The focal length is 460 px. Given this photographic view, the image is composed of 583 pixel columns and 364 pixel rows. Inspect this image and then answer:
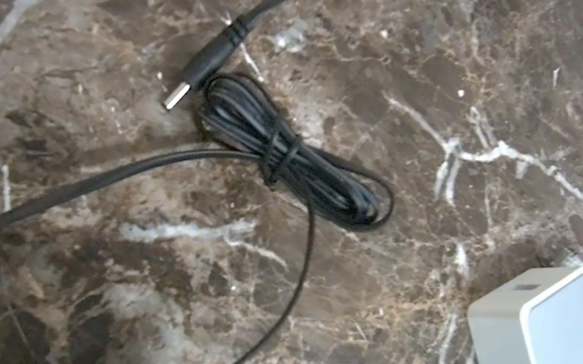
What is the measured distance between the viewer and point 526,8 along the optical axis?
31.2cm

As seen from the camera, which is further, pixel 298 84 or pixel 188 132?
pixel 298 84

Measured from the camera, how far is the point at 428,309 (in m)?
0.21

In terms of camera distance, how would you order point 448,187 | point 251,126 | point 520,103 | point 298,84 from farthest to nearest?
point 520,103, point 448,187, point 298,84, point 251,126

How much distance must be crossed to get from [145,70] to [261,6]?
0.171 ft

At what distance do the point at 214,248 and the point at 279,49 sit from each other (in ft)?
0.25

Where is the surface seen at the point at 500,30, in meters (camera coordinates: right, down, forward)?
(0.108, -0.076, 0.288)

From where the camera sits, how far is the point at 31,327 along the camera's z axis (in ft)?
0.34

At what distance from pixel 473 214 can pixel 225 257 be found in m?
0.14

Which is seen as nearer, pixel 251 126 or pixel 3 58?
pixel 3 58

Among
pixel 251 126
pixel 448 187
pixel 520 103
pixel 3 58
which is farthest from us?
pixel 520 103

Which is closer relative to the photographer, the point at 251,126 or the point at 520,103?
the point at 251,126

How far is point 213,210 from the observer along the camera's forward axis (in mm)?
145

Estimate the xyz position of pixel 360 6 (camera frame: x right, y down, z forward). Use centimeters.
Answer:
(2.6, -6.9, 21.3)

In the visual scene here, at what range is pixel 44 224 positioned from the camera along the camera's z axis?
110 mm

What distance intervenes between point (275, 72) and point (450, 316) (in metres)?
0.12

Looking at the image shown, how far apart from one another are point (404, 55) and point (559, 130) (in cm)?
13.4

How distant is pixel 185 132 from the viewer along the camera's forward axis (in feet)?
0.47

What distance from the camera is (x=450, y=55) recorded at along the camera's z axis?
25.1cm

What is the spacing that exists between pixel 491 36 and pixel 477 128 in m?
0.06

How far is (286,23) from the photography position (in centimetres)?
18.2

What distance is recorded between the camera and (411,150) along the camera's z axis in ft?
0.71

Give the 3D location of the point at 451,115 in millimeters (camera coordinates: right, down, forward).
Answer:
(71, -28, 242)
